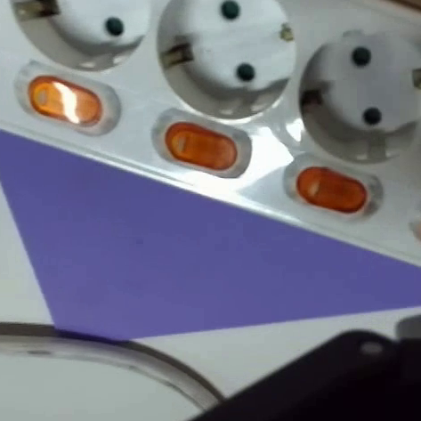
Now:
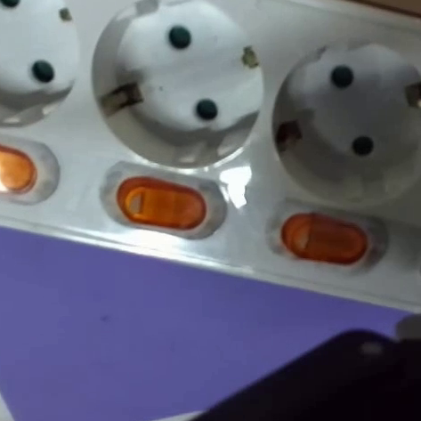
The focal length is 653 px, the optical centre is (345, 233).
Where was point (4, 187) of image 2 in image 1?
[77, 120]
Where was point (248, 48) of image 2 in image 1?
[286, 25]
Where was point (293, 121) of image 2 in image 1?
[316, 89]
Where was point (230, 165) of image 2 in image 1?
[261, 121]
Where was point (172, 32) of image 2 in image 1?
[224, 5]
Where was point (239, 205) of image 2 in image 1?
[265, 154]
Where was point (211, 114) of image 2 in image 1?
[249, 76]
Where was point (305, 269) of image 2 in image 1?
[313, 213]
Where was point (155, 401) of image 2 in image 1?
[175, 317]
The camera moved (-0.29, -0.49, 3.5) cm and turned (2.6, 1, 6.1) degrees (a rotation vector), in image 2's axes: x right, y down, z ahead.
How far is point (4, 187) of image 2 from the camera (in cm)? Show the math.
Same point in image 1: (77, 120)
Lens distortion: small
With the camera's turn undone = (77, 120) rotated by (-2.6, -1, -6.1) degrees = (56, 179)
Parallax in x = 56 - 4 = 52 px
Pixels from centre = 56 - 345 = -289 px
Depth = (focal length * move right - pixels from centre * move ahead) / parallax = (653 * (-0.29) - (-289) * 3.5) / 52 = (-189.37 - (-1011.5)) / 52 = 822.13 / 52 = 15.8 cm
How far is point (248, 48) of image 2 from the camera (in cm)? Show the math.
Same point in image 1: (286, 25)
Lens distortion: small
With the camera's turn undone = (286, 25) rotated by (-2.6, -1, -6.1) degrees = (255, 65)
Parallax in y = 65 - 48 = 17 px
Pixels from centre = 65 - 233 = -168 px
Depth = (focal length * move down - pixels from centre * move ahead) / parallax = (653 * (-0.49) - (-168) * 3.5) / 17 = (-319.97 - (-588)) / 17 = 268.03 / 17 = 15.8 cm
